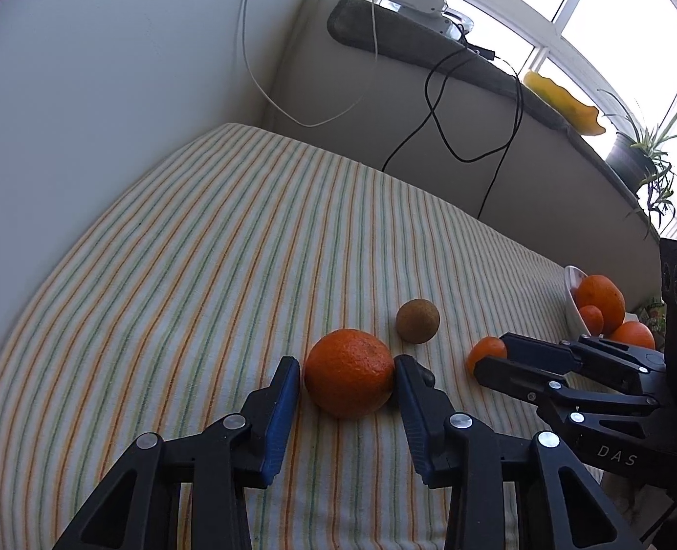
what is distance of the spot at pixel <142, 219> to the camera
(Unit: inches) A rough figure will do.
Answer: The camera is separated from the spot at pixel <142, 219> by 6 in.
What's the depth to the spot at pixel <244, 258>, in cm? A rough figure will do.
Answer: Relative to the camera, the spot at pixel <244, 258> sits at a depth of 16 cm.
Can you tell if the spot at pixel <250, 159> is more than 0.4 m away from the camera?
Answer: nope
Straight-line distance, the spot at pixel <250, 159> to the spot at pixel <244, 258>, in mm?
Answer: Going straight from the spot at pixel <250, 159> to the spot at pixel <244, 258> covers 117 mm.
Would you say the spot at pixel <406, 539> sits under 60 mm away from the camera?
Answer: nope
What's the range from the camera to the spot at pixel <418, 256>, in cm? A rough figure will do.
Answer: The distance between the lens and the spot at pixel <418, 256> is 23 cm.
